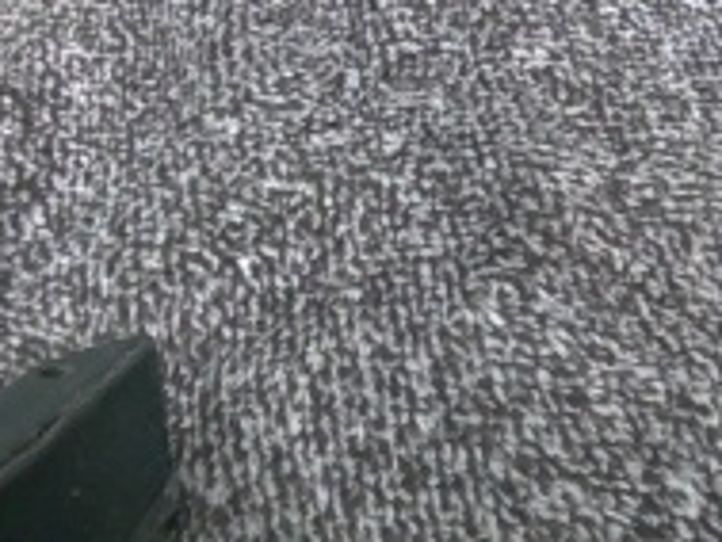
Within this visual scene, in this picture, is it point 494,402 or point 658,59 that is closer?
point 494,402

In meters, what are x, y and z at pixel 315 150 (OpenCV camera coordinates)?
(-0.005, -0.016, 0.112)

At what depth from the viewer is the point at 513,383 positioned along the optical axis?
0.305 feet

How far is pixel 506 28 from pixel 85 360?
0.075 meters

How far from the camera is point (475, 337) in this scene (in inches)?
3.79

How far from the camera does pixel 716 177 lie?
103 millimetres

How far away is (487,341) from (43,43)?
0.261 ft

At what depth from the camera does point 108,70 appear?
0.125 meters

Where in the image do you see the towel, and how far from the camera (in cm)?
(509,238), 10.2 cm

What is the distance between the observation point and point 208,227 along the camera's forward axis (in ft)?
0.354

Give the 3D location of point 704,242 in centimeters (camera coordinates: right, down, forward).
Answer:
(4.3, -0.4, 9.8)

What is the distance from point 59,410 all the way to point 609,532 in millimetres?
55

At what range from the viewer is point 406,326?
0.322ft

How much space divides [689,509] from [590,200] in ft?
0.131

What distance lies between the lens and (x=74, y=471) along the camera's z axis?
7.3cm

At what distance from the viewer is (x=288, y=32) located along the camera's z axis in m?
0.126
